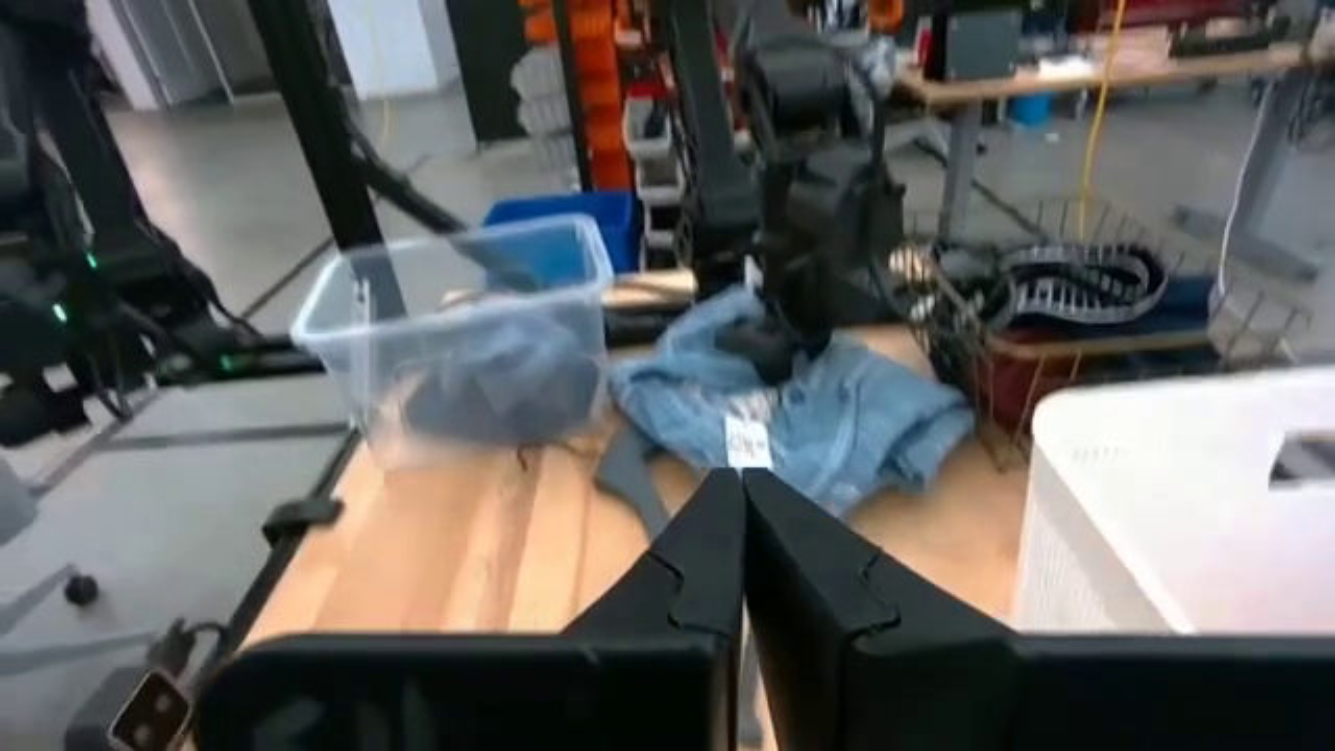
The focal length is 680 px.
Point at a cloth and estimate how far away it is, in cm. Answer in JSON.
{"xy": [868, 424], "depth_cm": 49.5}
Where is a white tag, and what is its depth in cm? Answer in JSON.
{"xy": [743, 430], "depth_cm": 51.7}
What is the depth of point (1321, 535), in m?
0.278
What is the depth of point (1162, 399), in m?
0.248
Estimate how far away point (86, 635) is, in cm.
153.5
